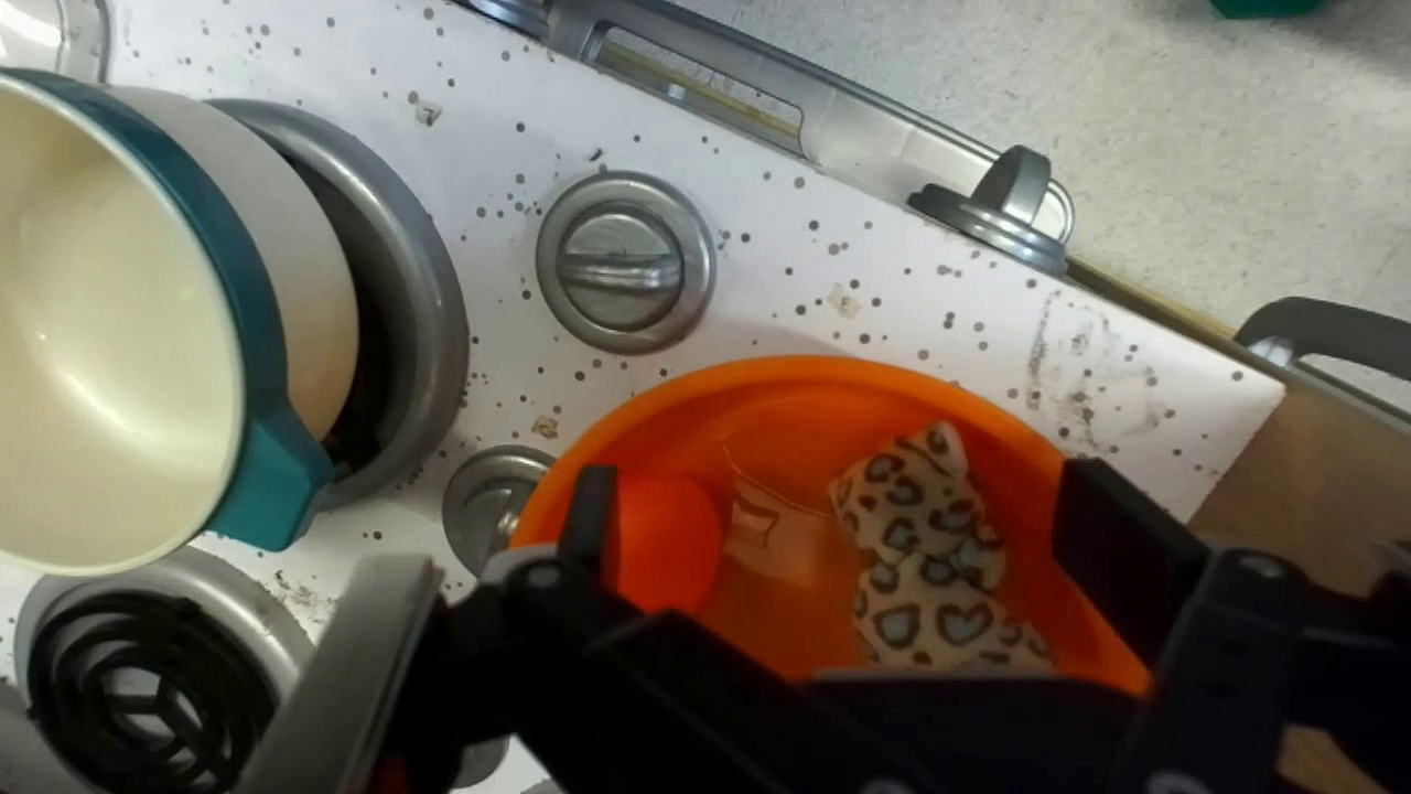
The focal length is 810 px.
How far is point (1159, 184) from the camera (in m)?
0.73
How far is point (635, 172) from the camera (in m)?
0.23
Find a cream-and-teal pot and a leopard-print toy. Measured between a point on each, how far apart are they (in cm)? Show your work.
Cream-and-teal pot: pixel (120, 310), depth ≈ 24.9 cm
Leopard-print toy: pixel (926, 551), depth ≈ 19.5 cm
Gap in the image plane ≈ 24.2 cm
Depth gap = 24.9 − 19.5 = 5.4 cm
Distance = √(gap in the image plane² + depth gap²) = √(24.2² + 5.4²) = 24.8 cm
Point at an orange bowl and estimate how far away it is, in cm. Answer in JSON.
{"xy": [772, 414], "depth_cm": 22.3}
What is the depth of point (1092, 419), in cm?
23.1
